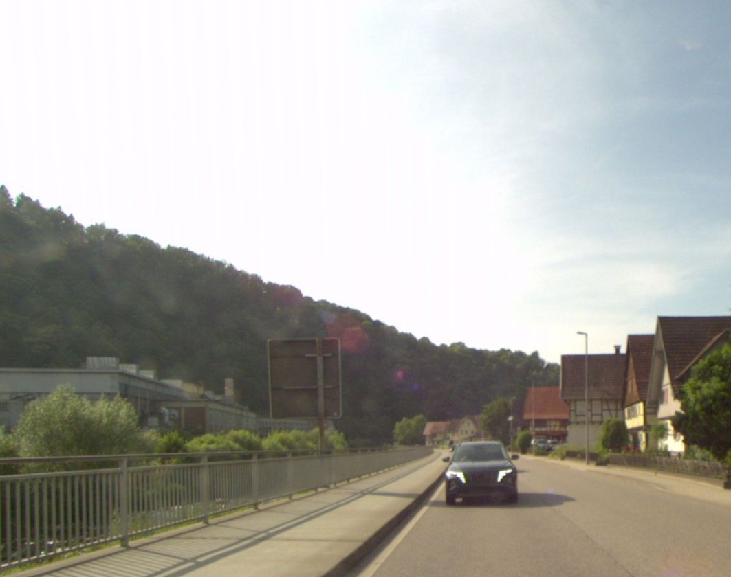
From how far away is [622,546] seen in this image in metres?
8.63

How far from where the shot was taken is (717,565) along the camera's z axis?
271 inches

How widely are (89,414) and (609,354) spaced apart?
49322 mm

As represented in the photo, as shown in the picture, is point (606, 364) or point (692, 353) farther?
point (606, 364)

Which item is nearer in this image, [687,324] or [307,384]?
[307,384]

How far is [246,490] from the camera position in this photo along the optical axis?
41.6ft

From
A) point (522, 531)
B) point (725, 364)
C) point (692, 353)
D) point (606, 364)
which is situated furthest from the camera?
point (606, 364)

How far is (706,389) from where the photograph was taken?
752 inches

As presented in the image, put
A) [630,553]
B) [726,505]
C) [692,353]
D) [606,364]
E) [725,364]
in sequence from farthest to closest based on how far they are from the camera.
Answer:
1. [606,364]
2. [692,353]
3. [725,364]
4. [726,505]
5. [630,553]

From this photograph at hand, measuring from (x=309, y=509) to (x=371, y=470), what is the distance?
1294 cm

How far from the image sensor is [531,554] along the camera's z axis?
8.44 meters

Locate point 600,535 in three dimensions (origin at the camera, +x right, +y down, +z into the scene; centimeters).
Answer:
(408, 418, 981)

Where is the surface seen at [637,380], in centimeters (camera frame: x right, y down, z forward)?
(2151, 675, 4658)

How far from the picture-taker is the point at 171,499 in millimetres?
9706

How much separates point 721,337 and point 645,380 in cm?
1270

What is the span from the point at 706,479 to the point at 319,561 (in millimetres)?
14396

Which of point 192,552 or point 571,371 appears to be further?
point 571,371

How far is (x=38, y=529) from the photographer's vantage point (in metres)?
7.10

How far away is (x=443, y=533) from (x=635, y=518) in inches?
167

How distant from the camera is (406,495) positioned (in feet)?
56.7

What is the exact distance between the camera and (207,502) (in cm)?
1090

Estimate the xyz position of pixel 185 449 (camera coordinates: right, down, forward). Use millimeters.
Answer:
(-22371, 20685, 83787)

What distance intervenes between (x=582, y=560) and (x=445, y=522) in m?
5.08
